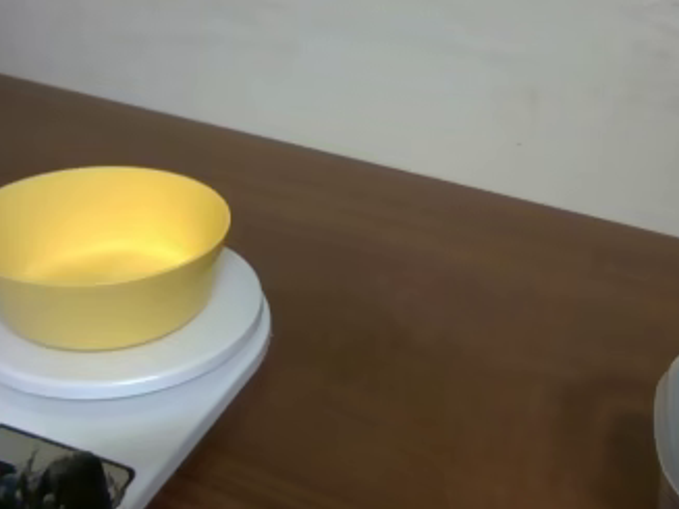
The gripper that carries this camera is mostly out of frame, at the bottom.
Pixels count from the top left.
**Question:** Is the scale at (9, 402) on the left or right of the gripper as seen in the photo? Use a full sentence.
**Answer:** To grasp the scale at (9, 402), the jaws have to slide left.

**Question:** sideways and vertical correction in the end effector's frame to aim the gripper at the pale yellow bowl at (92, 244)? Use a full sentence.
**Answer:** To center the pale yellow bowl at (92, 244) on the tool axis, the gripper moves 19.2 centimetres left and 8.1 centimetres down.

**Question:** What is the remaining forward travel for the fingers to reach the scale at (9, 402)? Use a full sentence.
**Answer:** For the fingertips to be even with the scale at (9, 402), the arm must advance 16.7 centimetres.

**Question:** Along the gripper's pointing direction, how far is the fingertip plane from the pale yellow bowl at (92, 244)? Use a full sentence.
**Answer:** Measured along the approach axis, the fingertips are short of the pale yellow bowl at (92, 244) by 26.3 centimetres.

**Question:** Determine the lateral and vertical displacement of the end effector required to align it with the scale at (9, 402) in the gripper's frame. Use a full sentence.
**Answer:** To center the scale at (9, 402) on the tool axis, the gripper moves 19.1 centimetres left and 11.4 centimetres down.

